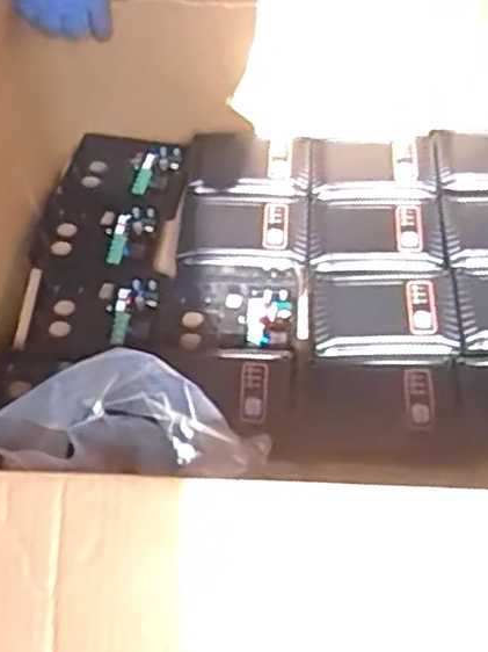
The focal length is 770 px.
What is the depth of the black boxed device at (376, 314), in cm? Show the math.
Edge pixels: (311, 318), (456, 314)
Actual span: about 12.5 cm
Span in the image = sqrt((456 - 311)^2 + (318 - 314)^2) = 145 px
Distance = focal length * actual span / span in the image = 770 * 12.5 / 145 = 66.4 cm
